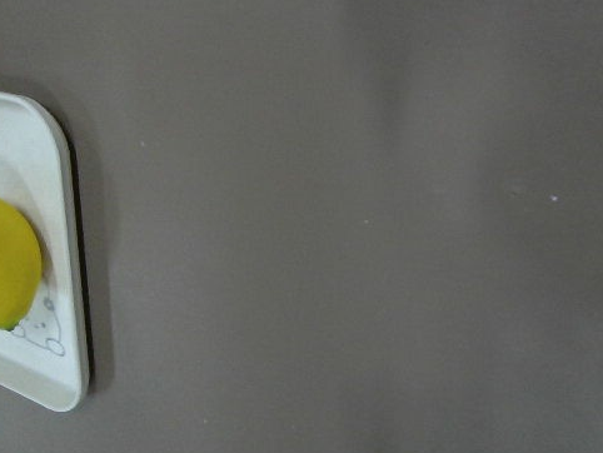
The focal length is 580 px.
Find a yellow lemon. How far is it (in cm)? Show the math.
Location: (13, 258)
Edges: (12, 207), (12, 328)
Apparent span = 328 - 207 = 121 px
Physical span ≈ 7.6 cm
Depth = focal length · physical span / apparent span = 580 · 7.6 / 121 = 36.4 cm
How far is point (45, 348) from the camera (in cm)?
41.3
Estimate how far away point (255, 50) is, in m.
0.28
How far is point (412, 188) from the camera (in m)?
0.26
